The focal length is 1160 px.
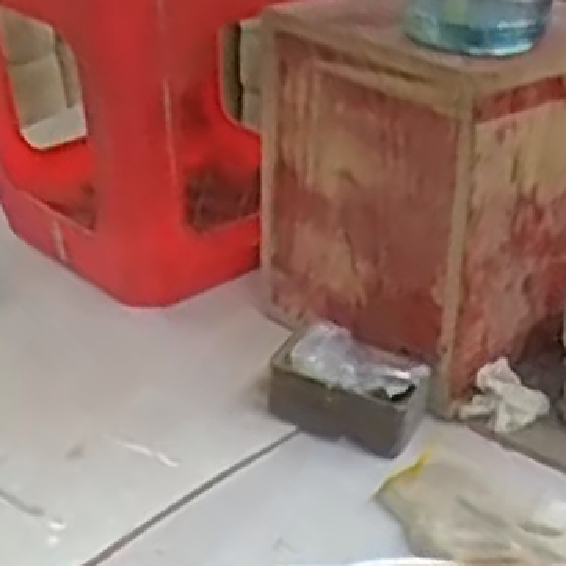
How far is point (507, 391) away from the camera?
98.1 centimetres

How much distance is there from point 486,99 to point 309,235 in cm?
25.0

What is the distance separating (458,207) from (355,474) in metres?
0.229

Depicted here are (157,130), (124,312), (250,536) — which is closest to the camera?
(250,536)

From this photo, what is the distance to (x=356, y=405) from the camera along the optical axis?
3.093ft

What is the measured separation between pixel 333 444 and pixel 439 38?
33.8 cm

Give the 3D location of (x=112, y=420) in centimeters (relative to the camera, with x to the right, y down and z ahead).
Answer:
(-14.5, 11.7, 99.5)

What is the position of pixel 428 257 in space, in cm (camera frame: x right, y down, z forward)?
(11.9, -2.1, 94.4)

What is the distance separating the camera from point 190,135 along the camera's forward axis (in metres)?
1.363

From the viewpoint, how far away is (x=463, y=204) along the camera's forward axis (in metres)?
0.906

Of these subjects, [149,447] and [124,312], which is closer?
[149,447]

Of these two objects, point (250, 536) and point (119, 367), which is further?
point (119, 367)

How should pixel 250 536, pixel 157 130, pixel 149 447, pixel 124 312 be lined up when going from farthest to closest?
pixel 124 312, pixel 157 130, pixel 149 447, pixel 250 536

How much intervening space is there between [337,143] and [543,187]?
176 mm

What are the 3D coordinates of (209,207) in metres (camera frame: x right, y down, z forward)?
(-0.088, -0.090, 1.398)

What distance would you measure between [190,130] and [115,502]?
22.75 inches

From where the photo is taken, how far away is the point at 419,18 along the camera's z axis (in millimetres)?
907

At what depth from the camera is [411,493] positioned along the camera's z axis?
2.894 feet

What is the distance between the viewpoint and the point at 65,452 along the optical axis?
953 mm

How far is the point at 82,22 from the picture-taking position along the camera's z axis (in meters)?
1.010

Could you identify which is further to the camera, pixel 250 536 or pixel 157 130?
pixel 157 130

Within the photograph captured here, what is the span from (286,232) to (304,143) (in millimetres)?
101

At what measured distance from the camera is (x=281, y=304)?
1.123 m
